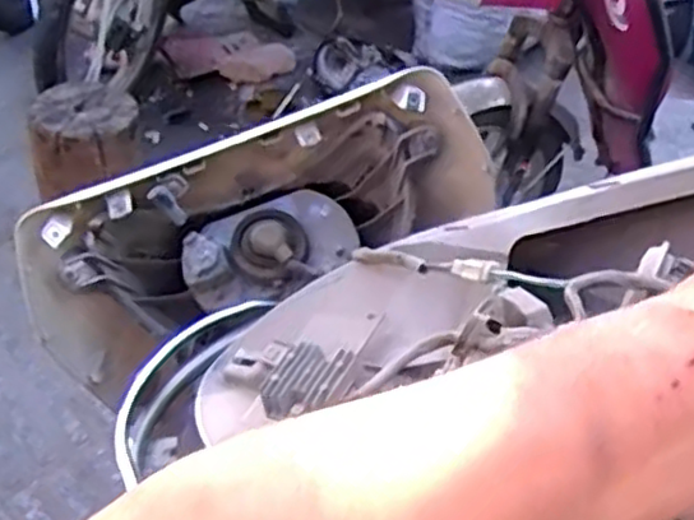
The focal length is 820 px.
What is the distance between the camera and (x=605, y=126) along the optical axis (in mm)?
1478

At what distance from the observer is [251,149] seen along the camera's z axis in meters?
0.846

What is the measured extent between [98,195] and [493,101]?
0.815 m

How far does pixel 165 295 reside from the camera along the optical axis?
33.02 inches

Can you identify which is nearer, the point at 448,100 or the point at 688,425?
the point at 688,425

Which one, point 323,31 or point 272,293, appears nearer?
point 272,293

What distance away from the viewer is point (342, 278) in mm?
744

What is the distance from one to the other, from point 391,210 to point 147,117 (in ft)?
4.710

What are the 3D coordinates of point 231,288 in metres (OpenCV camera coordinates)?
(-0.118, 0.029, 0.833)

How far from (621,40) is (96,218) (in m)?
0.883

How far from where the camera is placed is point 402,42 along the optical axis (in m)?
2.319

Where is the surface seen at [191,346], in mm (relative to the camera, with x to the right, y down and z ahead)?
(-153, 85, 805)

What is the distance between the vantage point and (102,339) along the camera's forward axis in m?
0.820

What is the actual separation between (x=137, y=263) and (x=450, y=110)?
34.5cm

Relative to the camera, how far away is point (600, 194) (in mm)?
660

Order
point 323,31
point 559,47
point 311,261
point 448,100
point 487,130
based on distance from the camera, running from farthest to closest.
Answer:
1. point 323,31
2. point 487,130
3. point 559,47
4. point 311,261
5. point 448,100

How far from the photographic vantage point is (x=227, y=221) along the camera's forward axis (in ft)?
2.809

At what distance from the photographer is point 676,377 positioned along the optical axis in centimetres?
25.4

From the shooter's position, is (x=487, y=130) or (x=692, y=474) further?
(x=487, y=130)

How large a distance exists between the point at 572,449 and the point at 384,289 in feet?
1.495

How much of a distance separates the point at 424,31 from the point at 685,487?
210.8 cm

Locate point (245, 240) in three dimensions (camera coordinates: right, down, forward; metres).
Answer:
(-0.103, -0.020, 0.828)

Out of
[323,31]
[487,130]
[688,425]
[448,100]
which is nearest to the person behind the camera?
[688,425]
